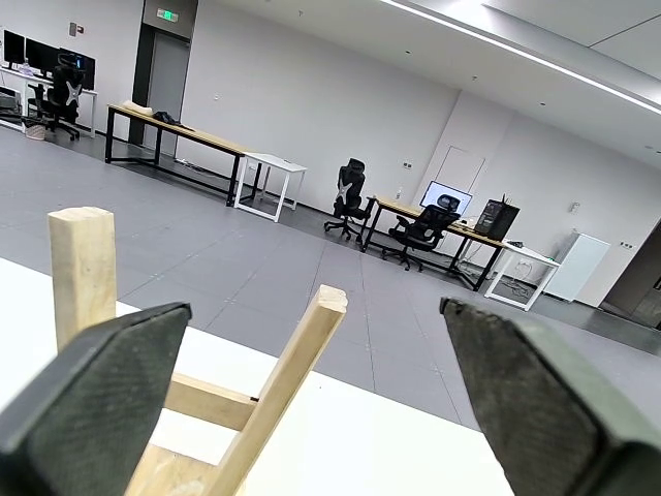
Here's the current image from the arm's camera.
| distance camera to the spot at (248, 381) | 15.1in |
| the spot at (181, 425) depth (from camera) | 12.4in |
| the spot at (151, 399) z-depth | 2.9in |
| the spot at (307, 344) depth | 5.7in |
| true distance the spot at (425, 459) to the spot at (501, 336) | 13.8in |
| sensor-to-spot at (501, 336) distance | 2.8in |
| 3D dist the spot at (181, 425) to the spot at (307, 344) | 9.7in |
